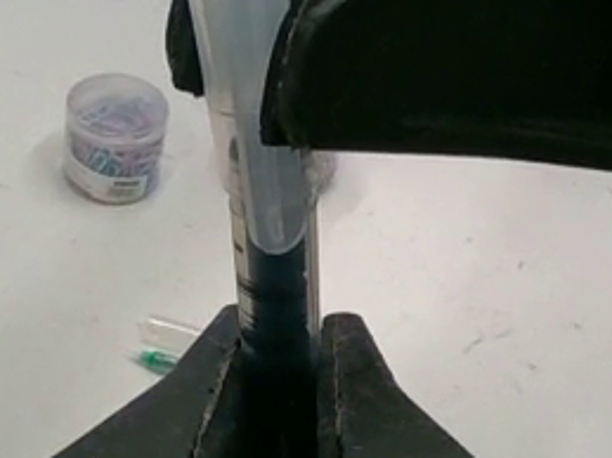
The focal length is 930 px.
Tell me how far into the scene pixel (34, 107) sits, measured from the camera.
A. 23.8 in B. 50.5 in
A
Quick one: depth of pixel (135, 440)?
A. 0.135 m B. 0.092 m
B
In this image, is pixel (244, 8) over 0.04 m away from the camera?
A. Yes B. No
A
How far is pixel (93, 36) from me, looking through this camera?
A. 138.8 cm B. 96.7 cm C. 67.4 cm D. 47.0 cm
C
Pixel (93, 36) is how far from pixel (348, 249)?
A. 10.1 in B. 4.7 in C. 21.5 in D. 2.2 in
A
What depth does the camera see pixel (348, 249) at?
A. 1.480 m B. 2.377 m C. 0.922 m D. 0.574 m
D
